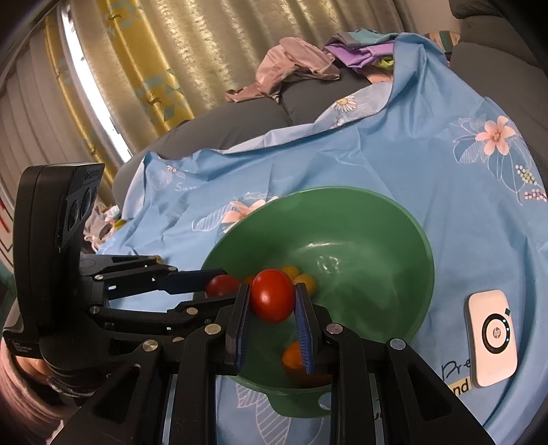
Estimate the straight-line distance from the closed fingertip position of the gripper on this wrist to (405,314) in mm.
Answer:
114

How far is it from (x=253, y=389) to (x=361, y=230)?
18.5 centimetres

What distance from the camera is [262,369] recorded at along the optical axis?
0.486 feet

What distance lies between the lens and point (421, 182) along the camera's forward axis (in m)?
0.288

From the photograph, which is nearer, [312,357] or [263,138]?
[312,357]

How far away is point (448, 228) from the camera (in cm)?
20.8

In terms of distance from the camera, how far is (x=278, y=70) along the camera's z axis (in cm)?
47.0

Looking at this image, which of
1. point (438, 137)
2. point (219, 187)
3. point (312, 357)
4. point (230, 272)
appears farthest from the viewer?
point (219, 187)

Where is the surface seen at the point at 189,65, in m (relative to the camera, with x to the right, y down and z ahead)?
(-0.409, -0.831, 0.725)

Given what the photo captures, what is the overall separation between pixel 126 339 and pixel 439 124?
25.16 inches

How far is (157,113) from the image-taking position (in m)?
0.843

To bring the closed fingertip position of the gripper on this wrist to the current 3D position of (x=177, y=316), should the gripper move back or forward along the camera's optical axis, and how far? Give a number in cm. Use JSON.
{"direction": "back", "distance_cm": 2.5}

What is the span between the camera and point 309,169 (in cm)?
38.5

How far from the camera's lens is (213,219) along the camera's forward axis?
381mm

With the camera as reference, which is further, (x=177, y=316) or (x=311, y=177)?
(x=311, y=177)

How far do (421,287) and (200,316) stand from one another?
14.7 cm

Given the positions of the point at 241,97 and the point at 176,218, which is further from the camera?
the point at 241,97

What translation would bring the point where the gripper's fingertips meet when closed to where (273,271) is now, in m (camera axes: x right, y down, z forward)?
(-0.001, -0.016, -0.013)

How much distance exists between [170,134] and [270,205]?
0.617 metres

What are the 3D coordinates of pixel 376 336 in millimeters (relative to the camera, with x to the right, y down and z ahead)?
(92, 90, 156)

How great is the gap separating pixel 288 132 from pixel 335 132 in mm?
127

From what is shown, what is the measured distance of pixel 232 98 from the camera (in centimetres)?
56.7

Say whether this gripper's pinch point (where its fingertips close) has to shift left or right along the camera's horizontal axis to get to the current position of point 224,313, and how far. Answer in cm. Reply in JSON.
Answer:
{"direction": "left", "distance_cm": 2.4}

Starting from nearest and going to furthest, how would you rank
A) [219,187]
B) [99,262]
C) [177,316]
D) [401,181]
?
[177,316] < [99,262] < [401,181] < [219,187]

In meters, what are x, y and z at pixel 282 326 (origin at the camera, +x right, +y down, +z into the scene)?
(0.009, 0.094, 0.204)

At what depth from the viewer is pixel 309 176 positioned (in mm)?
381

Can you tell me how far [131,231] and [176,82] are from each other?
82.5cm
